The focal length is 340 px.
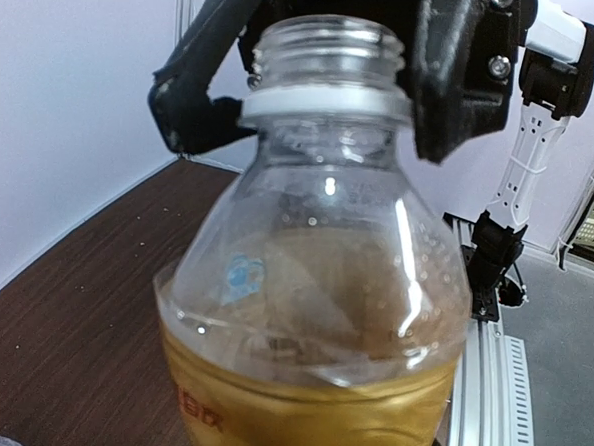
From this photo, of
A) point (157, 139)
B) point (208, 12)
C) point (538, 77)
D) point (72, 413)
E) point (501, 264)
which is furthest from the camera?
point (157, 139)

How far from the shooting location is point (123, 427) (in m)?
0.294

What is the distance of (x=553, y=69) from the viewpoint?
0.305m

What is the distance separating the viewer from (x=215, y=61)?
74 mm

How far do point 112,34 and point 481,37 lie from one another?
0.707 meters

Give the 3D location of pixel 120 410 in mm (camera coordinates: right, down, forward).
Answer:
(-207, 213, 310)

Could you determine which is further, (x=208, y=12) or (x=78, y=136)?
(x=78, y=136)

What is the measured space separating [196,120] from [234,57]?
76.4cm

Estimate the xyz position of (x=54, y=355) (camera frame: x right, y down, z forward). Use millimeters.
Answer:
(-328, 172, 347)

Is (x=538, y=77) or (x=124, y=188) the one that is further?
(x=124, y=188)

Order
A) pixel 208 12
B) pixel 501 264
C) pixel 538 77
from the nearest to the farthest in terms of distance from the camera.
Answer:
pixel 208 12 < pixel 538 77 < pixel 501 264

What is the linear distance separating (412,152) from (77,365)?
0.737 metres

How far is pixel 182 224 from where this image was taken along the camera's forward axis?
2.023 ft

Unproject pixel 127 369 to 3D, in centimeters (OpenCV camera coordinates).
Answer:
(-21.4, 18.0, 35.7)

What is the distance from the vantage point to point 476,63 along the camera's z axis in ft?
0.266

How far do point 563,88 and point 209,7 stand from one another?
43.2 cm

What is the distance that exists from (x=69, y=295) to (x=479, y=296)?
2.204 feet

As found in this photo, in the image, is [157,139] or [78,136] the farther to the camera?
[157,139]

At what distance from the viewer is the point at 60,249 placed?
514mm

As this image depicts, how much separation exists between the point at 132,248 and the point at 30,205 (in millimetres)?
217

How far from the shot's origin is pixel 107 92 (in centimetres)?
58.5

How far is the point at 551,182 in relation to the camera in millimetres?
588

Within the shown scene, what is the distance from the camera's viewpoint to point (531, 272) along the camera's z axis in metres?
0.595
